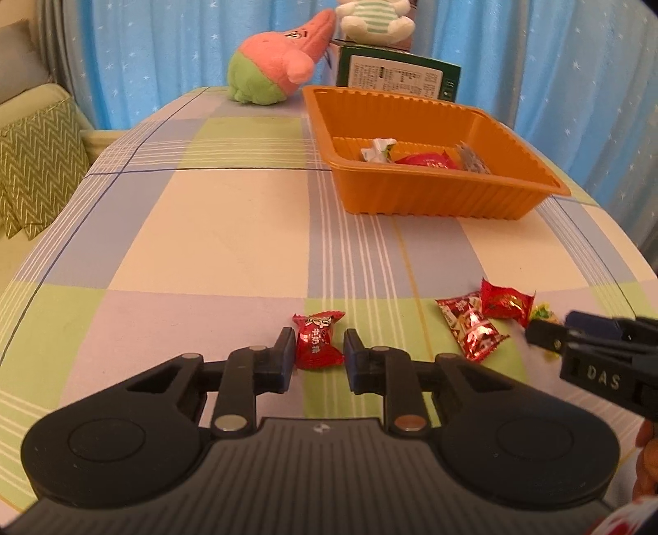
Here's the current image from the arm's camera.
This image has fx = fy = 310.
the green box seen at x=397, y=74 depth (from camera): 40.2 cm
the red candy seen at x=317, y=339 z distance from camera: 15.5 cm
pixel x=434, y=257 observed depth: 24.0 cm
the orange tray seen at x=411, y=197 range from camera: 25.1 cm
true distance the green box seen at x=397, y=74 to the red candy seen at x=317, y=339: 42.8 cm
